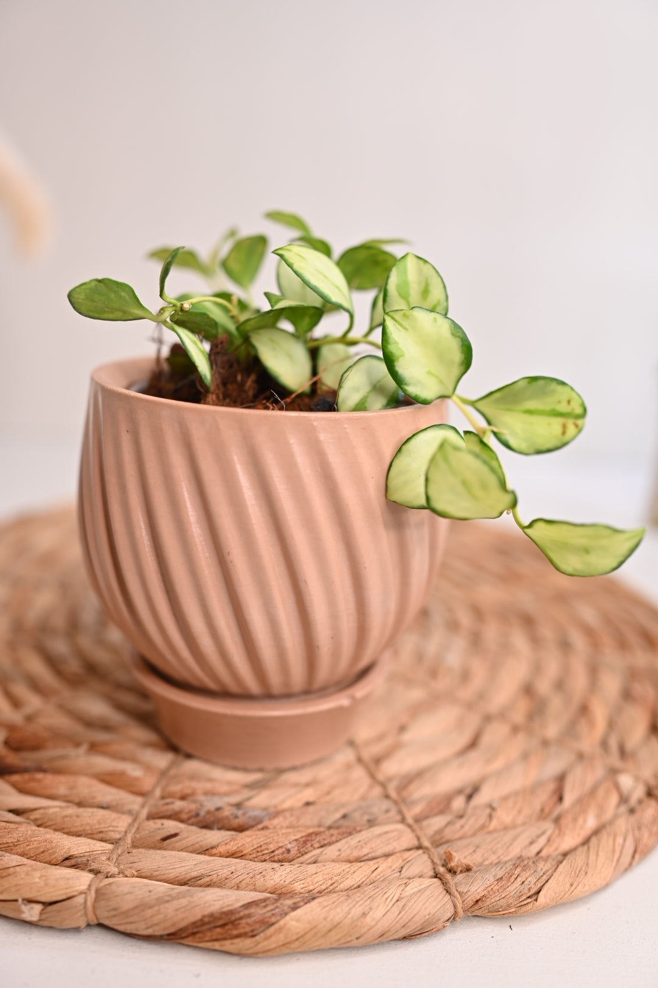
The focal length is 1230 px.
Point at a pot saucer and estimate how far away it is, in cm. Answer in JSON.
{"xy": [258, 719], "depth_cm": 38.7}
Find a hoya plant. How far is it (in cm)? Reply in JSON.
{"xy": [376, 372], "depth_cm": 36.2}
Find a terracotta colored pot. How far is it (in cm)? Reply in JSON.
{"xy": [251, 554], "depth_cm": 35.0}
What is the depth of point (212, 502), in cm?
34.6
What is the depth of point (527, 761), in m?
0.413
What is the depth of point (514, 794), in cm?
39.5
